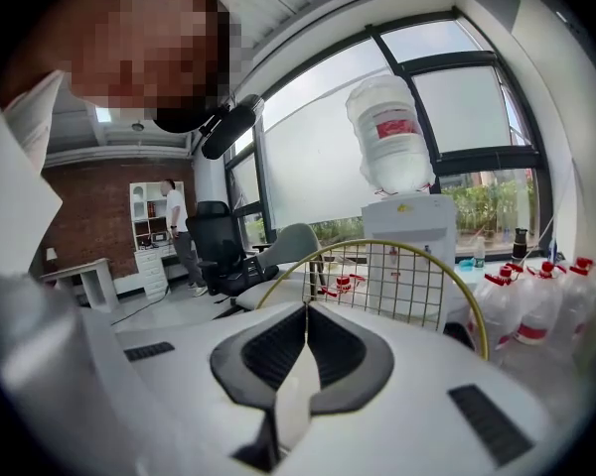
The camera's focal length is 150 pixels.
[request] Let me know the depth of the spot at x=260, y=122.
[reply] about 1.67 m
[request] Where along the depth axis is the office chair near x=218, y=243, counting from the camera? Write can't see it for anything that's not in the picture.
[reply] about 1.32 m
